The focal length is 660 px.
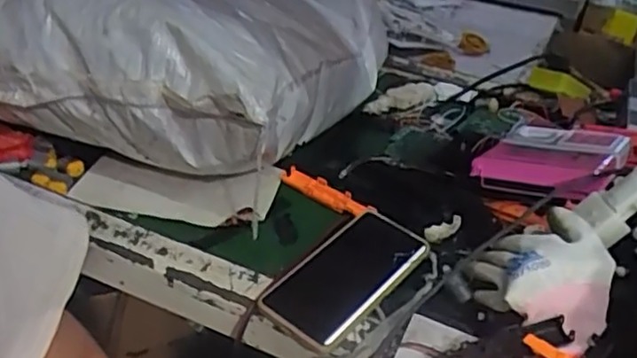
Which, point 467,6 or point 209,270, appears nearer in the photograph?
point 209,270

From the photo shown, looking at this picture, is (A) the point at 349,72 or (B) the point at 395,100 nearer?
(A) the point at 349,72

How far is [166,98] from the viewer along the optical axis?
58.4 centimetres

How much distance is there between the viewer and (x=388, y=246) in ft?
2.051

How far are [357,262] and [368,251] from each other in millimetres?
19

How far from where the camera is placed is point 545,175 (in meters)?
0.641

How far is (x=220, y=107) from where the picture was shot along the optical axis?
1.761 feet

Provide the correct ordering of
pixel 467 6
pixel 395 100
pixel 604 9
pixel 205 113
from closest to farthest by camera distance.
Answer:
1. pixel 205 113
2. pixel 395 100
3. pixel 467 6
4. pixel 604 9

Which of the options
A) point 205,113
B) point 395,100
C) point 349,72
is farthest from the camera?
point 395,100

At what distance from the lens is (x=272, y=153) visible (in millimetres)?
661

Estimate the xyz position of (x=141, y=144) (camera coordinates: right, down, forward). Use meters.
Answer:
(-0.169, -0.033, 0.630)

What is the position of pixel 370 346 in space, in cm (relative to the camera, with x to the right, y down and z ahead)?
(4.2, 13.7, 54.1)

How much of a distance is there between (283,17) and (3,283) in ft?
1.651

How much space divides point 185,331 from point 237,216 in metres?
0.461

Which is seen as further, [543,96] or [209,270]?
[543,96]

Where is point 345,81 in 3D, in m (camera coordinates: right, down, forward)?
(0.032, -0.116, 0.779)

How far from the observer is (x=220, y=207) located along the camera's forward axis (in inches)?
26.62

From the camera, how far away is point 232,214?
0.666 meters

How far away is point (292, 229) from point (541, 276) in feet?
0.842

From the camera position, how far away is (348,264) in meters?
0.612

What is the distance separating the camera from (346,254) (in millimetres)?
623

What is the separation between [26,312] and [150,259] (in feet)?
0.973

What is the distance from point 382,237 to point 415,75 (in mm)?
396
